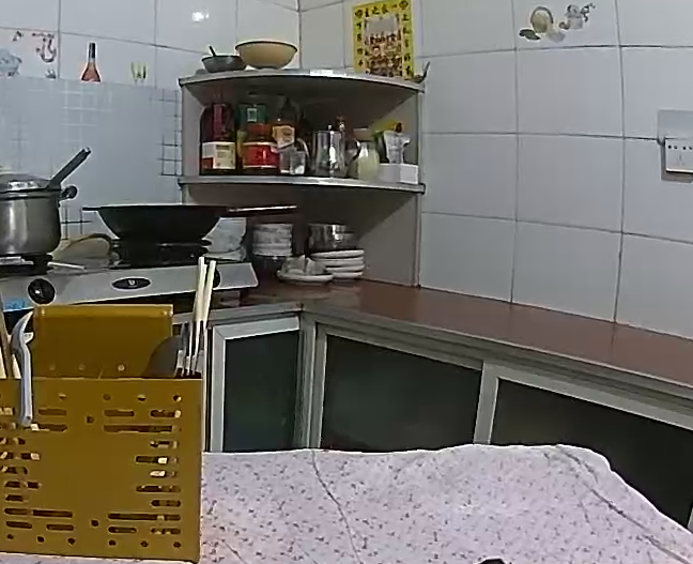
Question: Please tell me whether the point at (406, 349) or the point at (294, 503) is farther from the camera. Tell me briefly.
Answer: I'd go with the point at (406, 349).

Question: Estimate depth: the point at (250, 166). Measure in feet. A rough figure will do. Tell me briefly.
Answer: I'd estimate 6 ft.

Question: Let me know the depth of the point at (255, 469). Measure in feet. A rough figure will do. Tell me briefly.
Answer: Estimated at 2 ft.

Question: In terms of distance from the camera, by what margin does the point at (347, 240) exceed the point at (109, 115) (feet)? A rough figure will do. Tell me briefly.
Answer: 1 ft behind.

